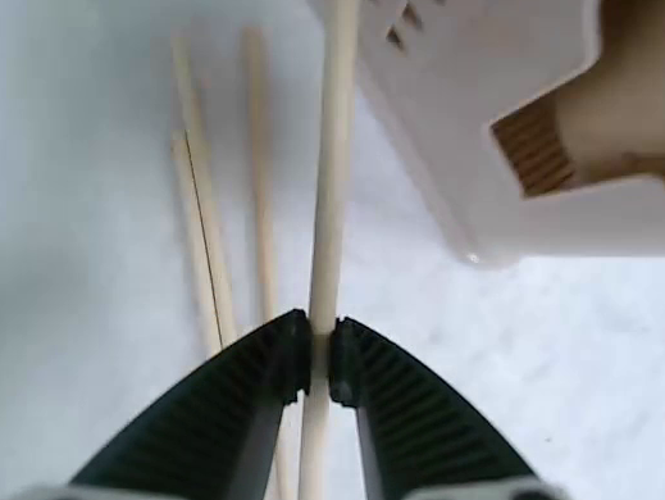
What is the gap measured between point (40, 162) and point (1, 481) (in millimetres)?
104

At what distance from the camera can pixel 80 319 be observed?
0.639 feet

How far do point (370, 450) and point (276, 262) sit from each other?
117 millimetres

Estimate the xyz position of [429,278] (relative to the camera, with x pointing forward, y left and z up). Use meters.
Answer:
(0.217, -0.036, -0.011)

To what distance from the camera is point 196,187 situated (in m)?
0.201

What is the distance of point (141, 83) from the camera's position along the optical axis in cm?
20.0

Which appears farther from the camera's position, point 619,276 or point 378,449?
point 619,276

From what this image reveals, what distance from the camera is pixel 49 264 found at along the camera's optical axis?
0.635 feet

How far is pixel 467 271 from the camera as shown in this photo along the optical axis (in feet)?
0.722

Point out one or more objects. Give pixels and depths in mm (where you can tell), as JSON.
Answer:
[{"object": "table", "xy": [27, 255], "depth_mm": 192}, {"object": "basket", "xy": [500, 126]}]

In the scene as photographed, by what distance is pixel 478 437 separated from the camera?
95mm

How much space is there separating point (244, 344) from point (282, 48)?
12.6cm

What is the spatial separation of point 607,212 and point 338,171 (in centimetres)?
6.6

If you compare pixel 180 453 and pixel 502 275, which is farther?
pixel 502 275

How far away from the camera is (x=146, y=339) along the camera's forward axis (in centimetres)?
19.8

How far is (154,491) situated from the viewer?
0.271 ft

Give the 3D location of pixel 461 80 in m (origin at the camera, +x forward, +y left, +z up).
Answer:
(0.158, -0.035, 0.046)
